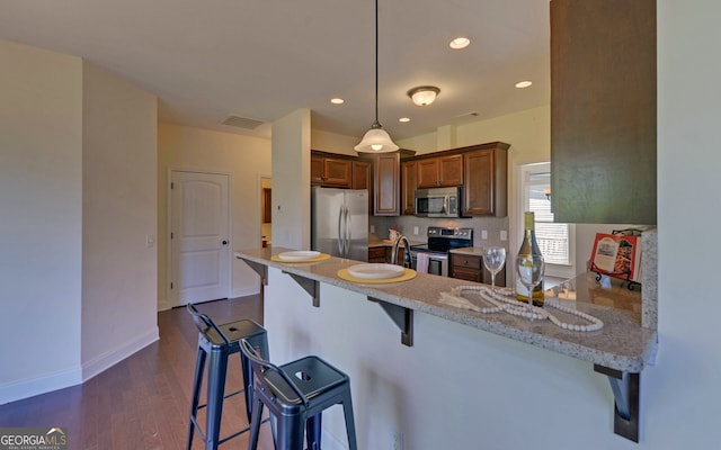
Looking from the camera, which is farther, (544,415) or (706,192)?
(544,415)

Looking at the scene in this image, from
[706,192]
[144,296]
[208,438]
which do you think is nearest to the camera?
[706,192]

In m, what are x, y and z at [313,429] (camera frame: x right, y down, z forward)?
(-0.20, 0.88, 1.36)

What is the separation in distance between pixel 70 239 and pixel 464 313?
3176mm

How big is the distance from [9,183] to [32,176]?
14cm

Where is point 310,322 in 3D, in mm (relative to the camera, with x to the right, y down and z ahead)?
(-315, 613, 1989)

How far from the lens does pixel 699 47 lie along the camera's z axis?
0.71 m

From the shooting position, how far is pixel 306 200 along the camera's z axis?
3.98 metres

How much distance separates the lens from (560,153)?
1164mm

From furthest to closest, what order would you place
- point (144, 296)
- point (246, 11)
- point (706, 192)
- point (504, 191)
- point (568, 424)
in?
1. point (504, 191)
2. point (144, 296)
3. point (246, 11)
4. point (568, 424)
5. point (706, 192)

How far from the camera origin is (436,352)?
50.0 inches

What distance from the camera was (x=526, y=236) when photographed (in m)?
1.12

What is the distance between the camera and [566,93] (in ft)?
3.73

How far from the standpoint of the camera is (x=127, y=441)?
196cm

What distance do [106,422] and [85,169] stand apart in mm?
1985

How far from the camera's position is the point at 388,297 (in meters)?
1.13

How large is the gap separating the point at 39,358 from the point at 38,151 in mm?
1638

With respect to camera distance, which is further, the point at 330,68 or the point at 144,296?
the point at 144,296

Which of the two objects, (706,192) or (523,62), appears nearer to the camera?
(706,192)

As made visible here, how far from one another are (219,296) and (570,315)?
5.22 m

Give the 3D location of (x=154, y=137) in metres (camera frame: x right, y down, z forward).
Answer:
(-2.32, -0.98, 3.57)

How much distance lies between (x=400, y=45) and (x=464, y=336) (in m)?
2.20

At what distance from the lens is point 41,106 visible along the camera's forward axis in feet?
8.18
